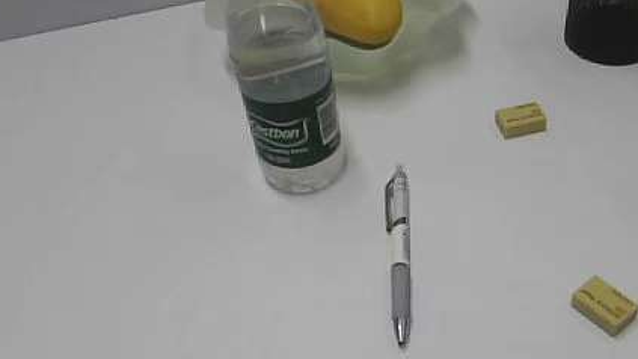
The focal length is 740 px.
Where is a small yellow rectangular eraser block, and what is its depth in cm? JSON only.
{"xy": [613, 309], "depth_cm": 42.1}
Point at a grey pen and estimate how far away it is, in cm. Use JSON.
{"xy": [398, 192], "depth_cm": 49.2}
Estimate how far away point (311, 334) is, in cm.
43.1
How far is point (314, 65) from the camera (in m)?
0.442
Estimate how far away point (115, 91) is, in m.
0.592
